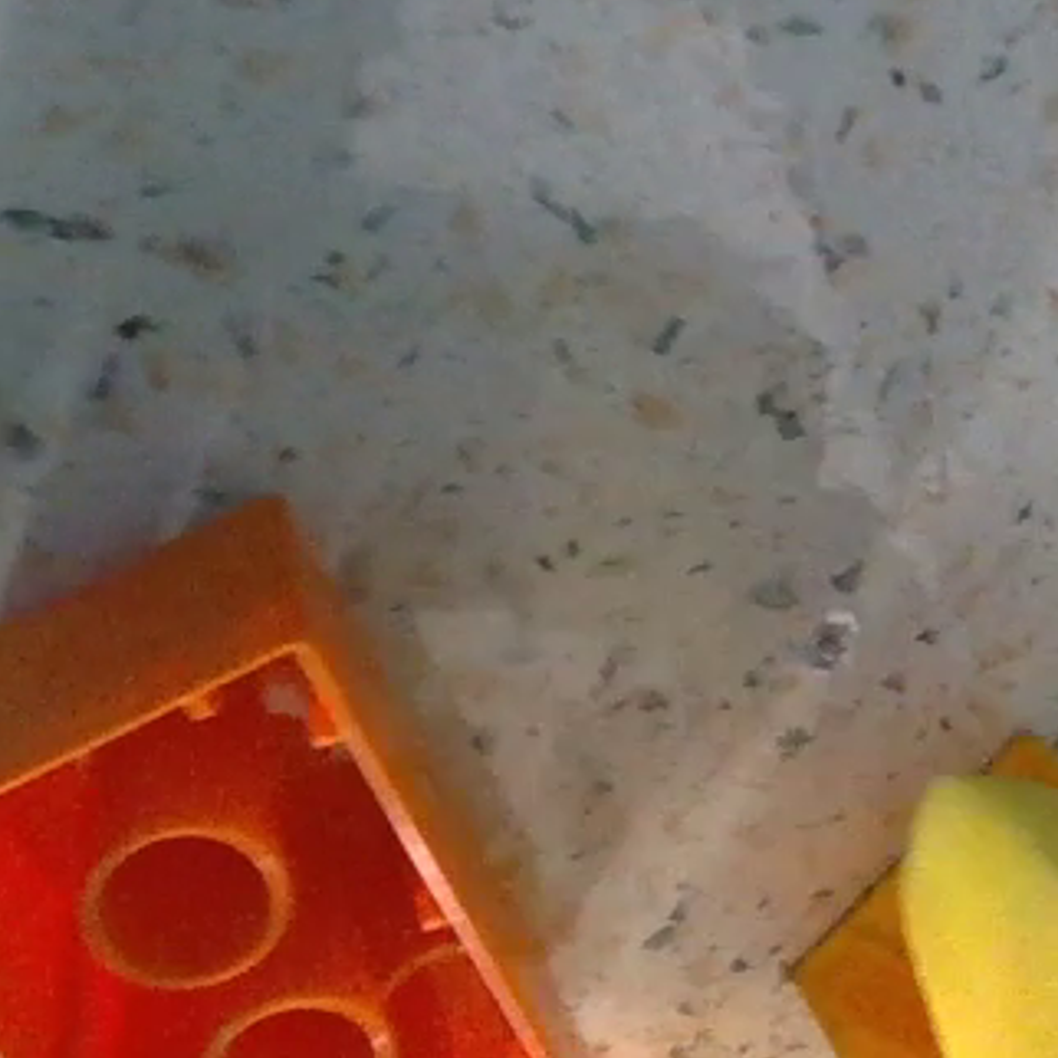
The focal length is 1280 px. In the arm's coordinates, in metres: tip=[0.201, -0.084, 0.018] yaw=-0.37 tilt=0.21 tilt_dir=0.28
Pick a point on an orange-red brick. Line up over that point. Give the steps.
Orange-red brick: pixel (198, 895)
Going straight down, the gripper lands at: (378, 836)
Gap right in the picture ≈ -0.014 m
Gap up in the picture ≈ 0.002 m
Picture right, in the arm's axes = (cos(yaw), sin(yaw)) = (cos(-0.37), sin(-0.37)) = (0.932, -0.362)
Picture up, in the arm's axes = (-sin(yaw), cos(yaw)) = (0.362, 0.932)
Move = gap right × picture right + gap up × picture up = -0.014 × (0.932, -0.362) + 0.002 × (0.362, 0.932) = (-0.012, 0.007) m
New position = tip + move = (0.201, -0.084) + (-0.012, 0.007) = (0.189, -0.077) m
Length of the move = √((-0.012)² + 0.007²) = 0.014 m
Lined up to begin with (within 0.02 m)? 0.014 < 0.02, so yes
